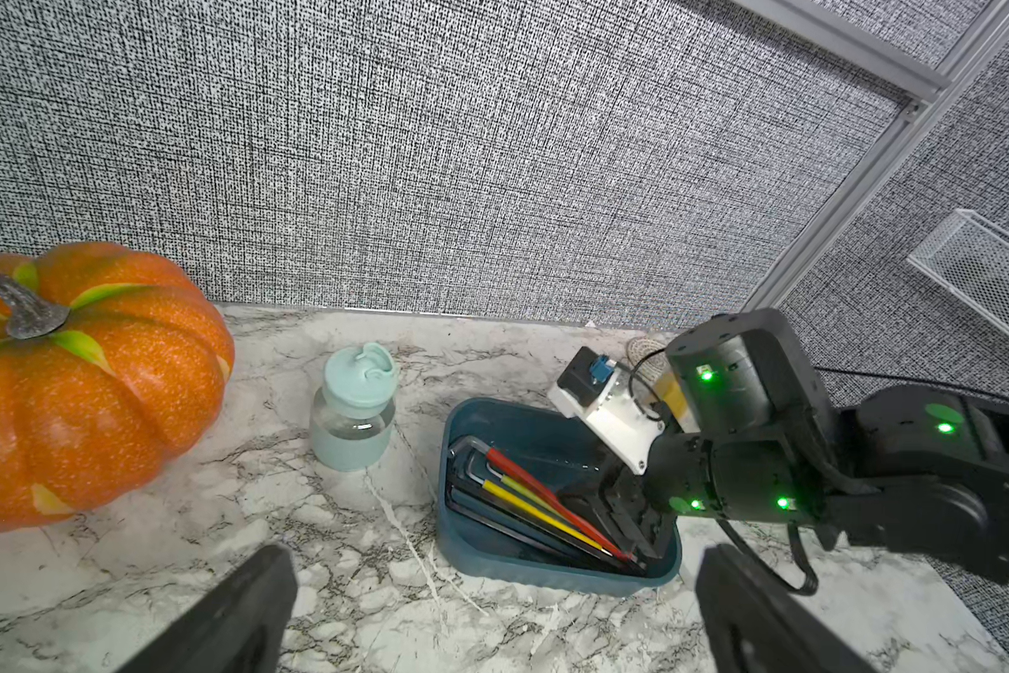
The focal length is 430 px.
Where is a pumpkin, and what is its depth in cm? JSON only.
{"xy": [49, 369], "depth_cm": 27.7}
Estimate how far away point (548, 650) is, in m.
0.369
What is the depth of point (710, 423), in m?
0.259
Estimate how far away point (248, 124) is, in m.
0.451
